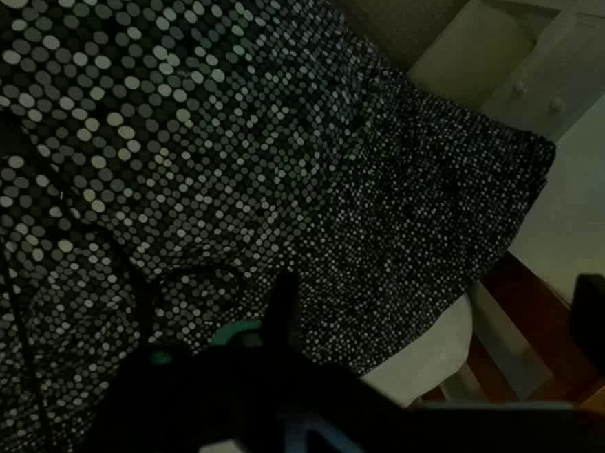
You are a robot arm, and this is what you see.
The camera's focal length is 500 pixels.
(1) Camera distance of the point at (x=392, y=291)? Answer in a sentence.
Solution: From the viewpoint of this photo, the point at (x=392, y=291) is 59.2 centimeters away.
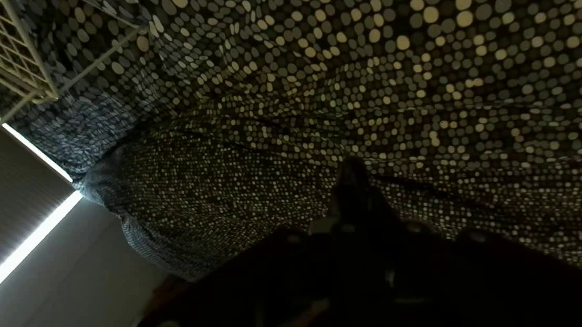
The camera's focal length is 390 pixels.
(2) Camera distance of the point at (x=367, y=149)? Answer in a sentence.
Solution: From the viewpoint of this photo, the point at (x=367, y=149) is 45.3 centimeters away.
